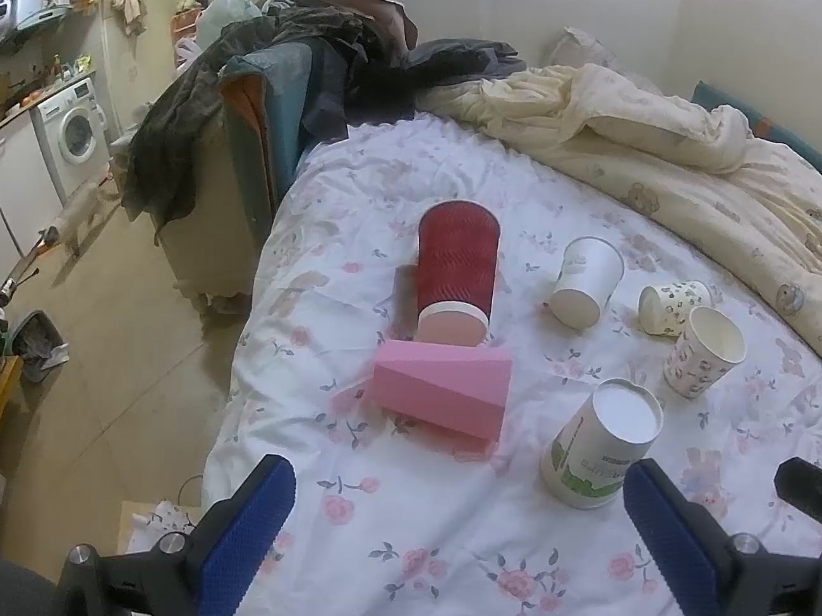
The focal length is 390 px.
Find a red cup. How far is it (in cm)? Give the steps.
Pixel: (457, 258)
Endpoints: (417, 270), (495, 275)
Span in the image = sqrt((495 - 417)^2 + (275 - 270)^2) = 78 px
True span: about 7.1 cm
Depth = focal length * true span / span in the image = 390 * 7.1 / 78 = 35.5 cm
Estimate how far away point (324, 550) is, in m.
0.201
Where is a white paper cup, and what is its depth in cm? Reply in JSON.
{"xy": [709, 346], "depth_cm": 31.2}
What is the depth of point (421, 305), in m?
0.325
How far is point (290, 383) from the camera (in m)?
0.269
